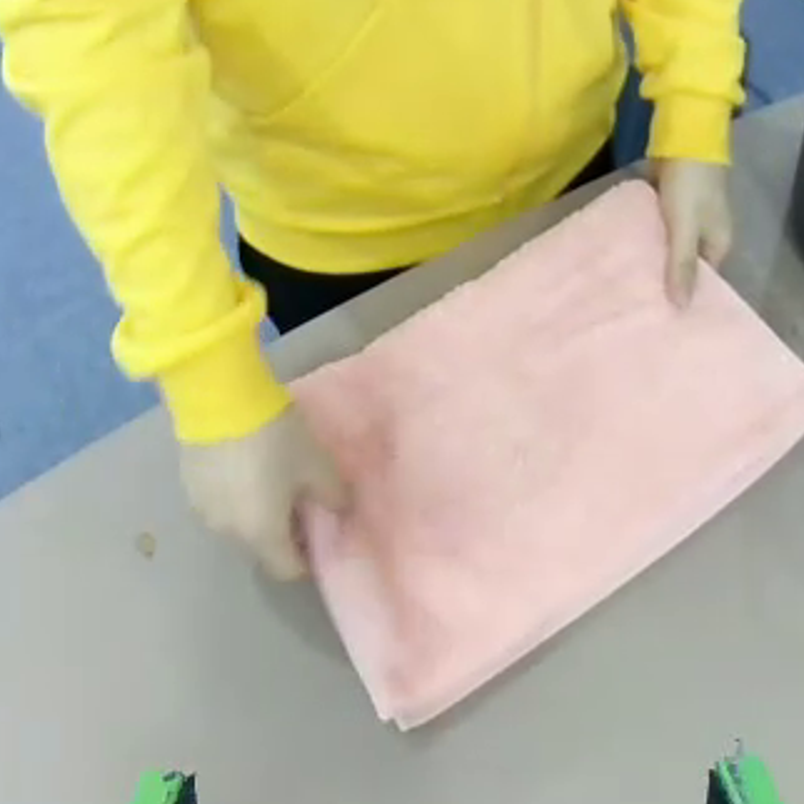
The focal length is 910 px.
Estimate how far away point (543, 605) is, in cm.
61.6
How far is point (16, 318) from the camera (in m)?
1.741
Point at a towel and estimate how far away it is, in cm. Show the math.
Location: (535, 435)
Edges: (434, 306), (623, 582)
Apparent size = √((623 − 434)² + (582 − 306)²) = 335 px
Physical size ≈ 25.1 cm
Depth = focal length × physical size / apparent size = 910 × 25.1 / 335 = 68.2 cm
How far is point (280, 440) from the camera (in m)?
0.539
